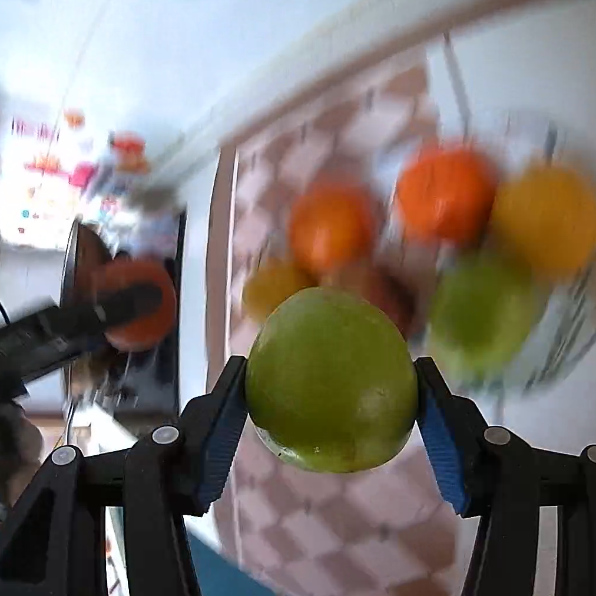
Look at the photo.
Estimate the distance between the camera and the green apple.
8.9 cm
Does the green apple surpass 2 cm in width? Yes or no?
yes
